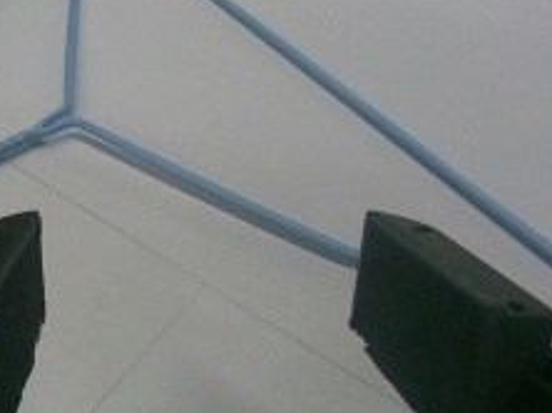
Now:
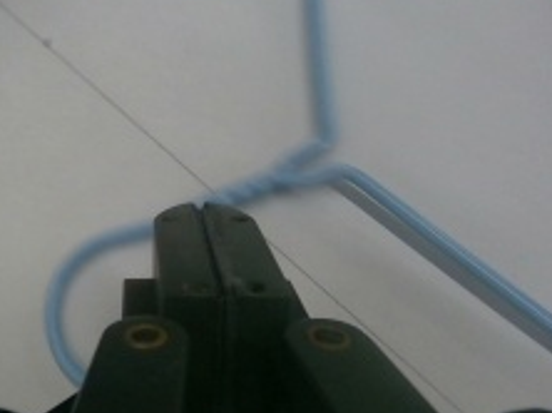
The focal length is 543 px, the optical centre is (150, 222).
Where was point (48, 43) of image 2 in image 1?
out of view
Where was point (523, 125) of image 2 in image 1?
[199, 84]
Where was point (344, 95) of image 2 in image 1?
[87, 87]
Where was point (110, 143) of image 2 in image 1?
out of view
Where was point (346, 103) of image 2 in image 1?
[88, 91]
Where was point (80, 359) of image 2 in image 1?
out of view
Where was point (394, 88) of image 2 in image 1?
[120, 78]
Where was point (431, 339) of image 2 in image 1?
[128, 208]
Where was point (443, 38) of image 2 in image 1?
[154, 47]
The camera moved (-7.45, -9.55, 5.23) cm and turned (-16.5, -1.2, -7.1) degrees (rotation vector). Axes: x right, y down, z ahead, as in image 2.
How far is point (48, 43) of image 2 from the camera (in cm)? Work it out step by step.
Match in image 1: out of view, so can't triangulate
Estimated depth: about 19.7 cm
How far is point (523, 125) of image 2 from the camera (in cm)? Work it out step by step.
Match in image 1: (199, 84)
Lens distortion: small
With the camera's turn undone = (199, 84) rotated by (16.5, 1.2, 7.1) degrees = (247, -92)
Disparity in x = 247 - 523 = -276 px
Pixels from centre = 247 - 150 = 97 px
Depth = (focal length * move right - pixels from centre * move ahead) / disparity = (543 * (-7.45) - 97 * 5.23) / (-276) = (-4045.35 - 507.31) / (-276) = -4552.66 / (-276) = 16.5 cm
